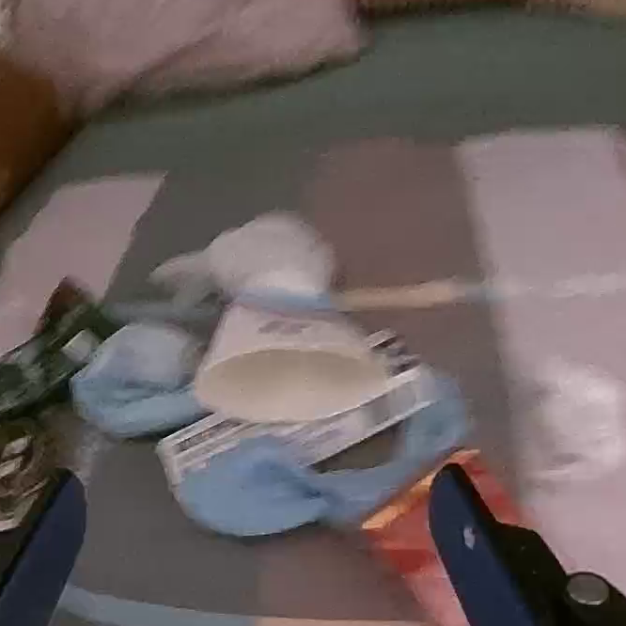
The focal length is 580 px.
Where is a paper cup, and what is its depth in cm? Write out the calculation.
Position in the image: (272, 367)
Edge pixels: (205, 358), (387, 378)
Size in pixels = √((387 - 205)² + (378 - 358)²) = 183 px
Actual size ≈ 8.5 cm
Depth = focal length · actual size / size in pixels = 580 · 8.5 / 183 = 26.9 cm
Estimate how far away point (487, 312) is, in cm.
32.8
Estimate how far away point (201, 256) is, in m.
0.350
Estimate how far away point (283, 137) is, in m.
0.542
